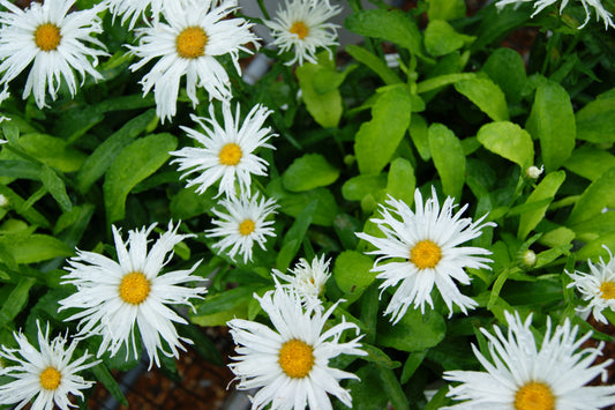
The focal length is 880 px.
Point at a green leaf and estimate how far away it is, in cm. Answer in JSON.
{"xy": [553, 124], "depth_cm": 53.9}
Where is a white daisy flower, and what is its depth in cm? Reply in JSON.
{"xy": [132, 293], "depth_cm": 48.3}
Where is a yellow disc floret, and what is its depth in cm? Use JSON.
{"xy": [295, 358], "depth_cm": 44.8}
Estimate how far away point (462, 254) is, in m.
0.448
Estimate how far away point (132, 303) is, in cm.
48.4
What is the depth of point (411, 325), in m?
0.504
